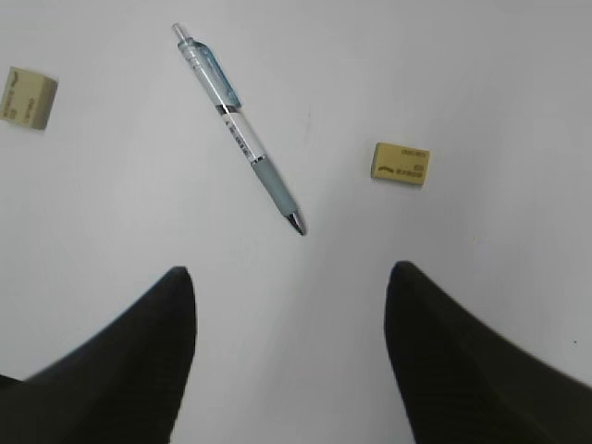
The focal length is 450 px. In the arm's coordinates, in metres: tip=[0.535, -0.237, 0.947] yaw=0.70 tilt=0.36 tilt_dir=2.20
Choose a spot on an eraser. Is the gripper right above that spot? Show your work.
Eraser: pixel (30, 92)
Where the gripper would land: (281, 228)
Offset right in the image ~ -0.144 m
Offset up in the image ~ 0.082 m
Image right, in the arm's axes = (cos(yaw), sin(yaw)) = (cos(0.70), sin(0.70)) = (0.765, 0.644)
Image up, in the arm's axes = (-sin(yaw), cos(yaw)) = (-0.644, 0.765)
Move = offset right * image right + offset up * image up = -0.144 * (0.765, 0.644) + 0.082 * (-0.644, 0.765) = (-0.163, -0.030) m
Target = tip + move = (0.535, -0.237) + (-0.163, -0.030) = (0.372, -0.267) m
Distance to move = sqrt((-0.163)**2 + (-0.030)**2) = 0.166 m
Lined up (within 0.02 m)? 0.166 >= 0.02, so no
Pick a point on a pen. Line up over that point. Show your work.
Pen: pixel (202, 62)
Where the gripper would land: (281, 228)
Offset right in the image ~ -0.046 m
Offset up in the image ~ 0.101 m
Image right, in the arm's axes = (cos(yaw), sin(yaw)) = (cos(0.70), sin(0.70)) = (0.765, 0.644)
Image up, in the arm's axes = (-sin(yaw), cos(yaw)) = (-0.644, 0.765)
Move = offset right * image right + offset up * image up = -0.046 * (0.765, 0.644) + 0.101 * (-0.644, 0.765) = (-0.100, 0.048) m
Target = tip + move = (0.535, -0.237) + (-0.100, 0.048) = (0.435, -0.189) m
Distance to move = sqrt((-0.100)**2 + 0.048**2) = 0.111 m
Lined up to begin with (within 0.02 m)? 0.111 >= 0.02, so no
